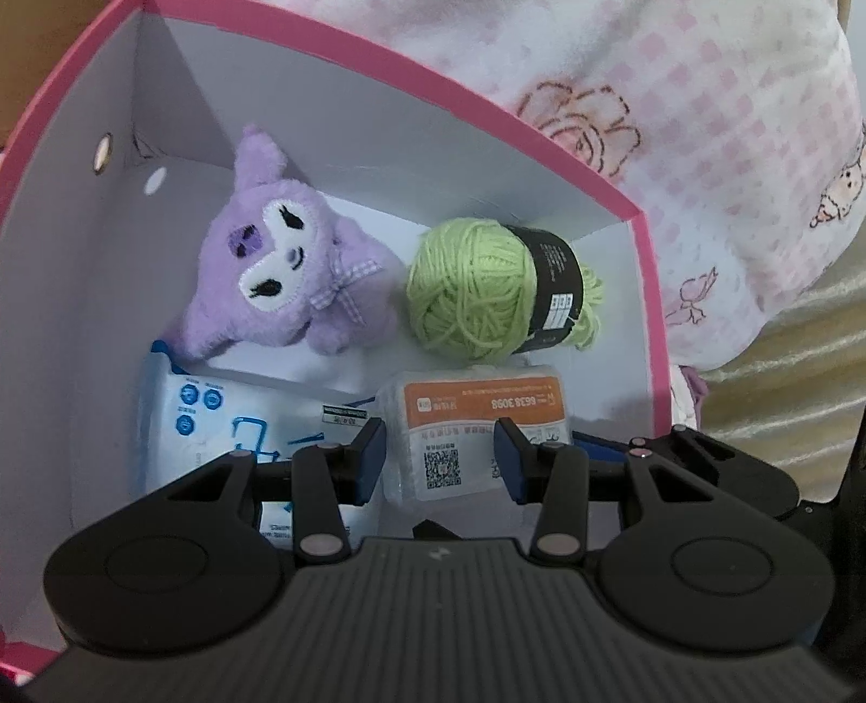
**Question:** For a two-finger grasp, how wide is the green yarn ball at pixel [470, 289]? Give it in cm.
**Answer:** About 6.5 cm.

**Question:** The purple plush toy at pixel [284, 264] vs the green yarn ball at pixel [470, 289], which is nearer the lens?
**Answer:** The purple plush toy.

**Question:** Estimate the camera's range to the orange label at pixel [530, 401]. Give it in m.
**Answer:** About 0.178 m.

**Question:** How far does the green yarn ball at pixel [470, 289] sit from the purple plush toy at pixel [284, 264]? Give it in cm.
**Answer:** About 8.3 cm.

